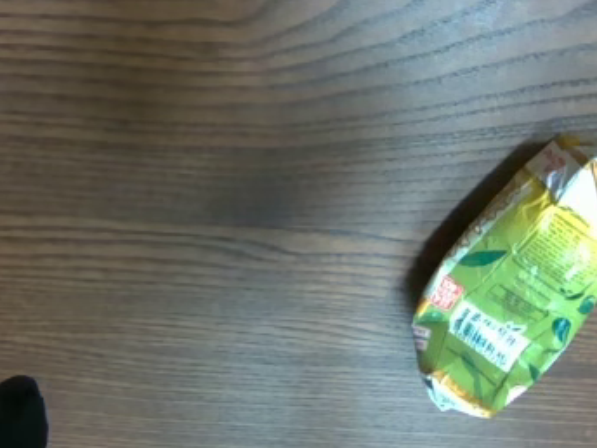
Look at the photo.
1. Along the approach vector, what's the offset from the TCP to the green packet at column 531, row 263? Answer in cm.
13.8
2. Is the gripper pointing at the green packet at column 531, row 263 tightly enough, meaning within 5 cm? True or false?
false
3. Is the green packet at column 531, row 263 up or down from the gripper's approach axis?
down
